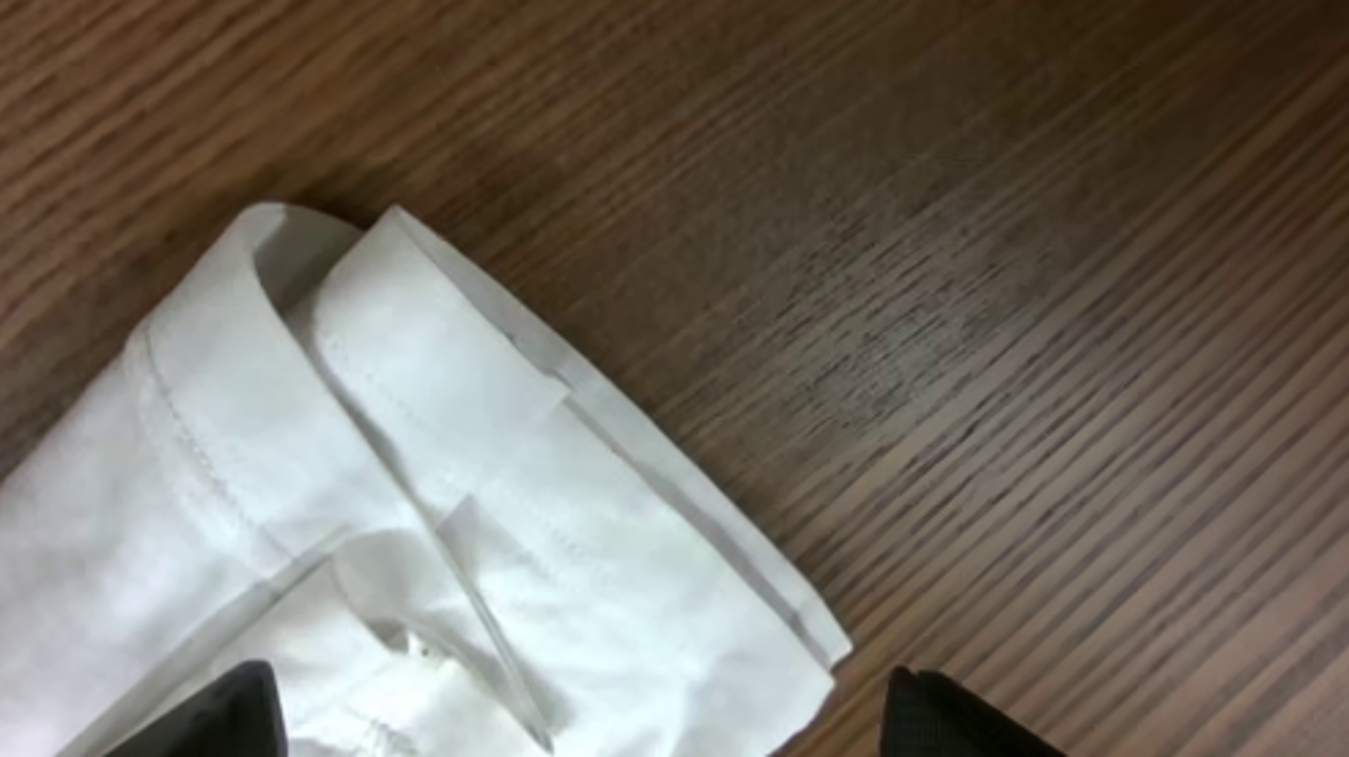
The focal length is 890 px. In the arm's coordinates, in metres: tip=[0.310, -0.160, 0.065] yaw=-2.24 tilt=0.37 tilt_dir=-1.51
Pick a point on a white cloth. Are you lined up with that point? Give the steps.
White cloth: at (352, 492)
Going straight down, the gripper lands at: (492, 499)
Gap right in the image ≈ -0.024 m
Gap up in the image ≈ 0.004 m
Image right, in the arm's axes = (cos(yaw), sin(yaw)) = (cos(-2.24), sin(-2.24)) = (-0.620, -0.784)
Image up, in the arm's axes = (-sin(yaw), cos(yaw)) = (0.784, -0.620)
Move = gap right · image right + gap up · image up = -0.024 · (-0.620, -0.784) + 0.004 · (0.784, -0.620) = (0.018, 0.016) m
New position = tip + move = (0.310, -0.160) + (0.018, 0.016) = (0.328, -0.144) m
Length of the move = √(0.018² + 0.016²) = 0.024 m
Lined up (within 0.02 m)? 0.024 ≥ 0.02, so no
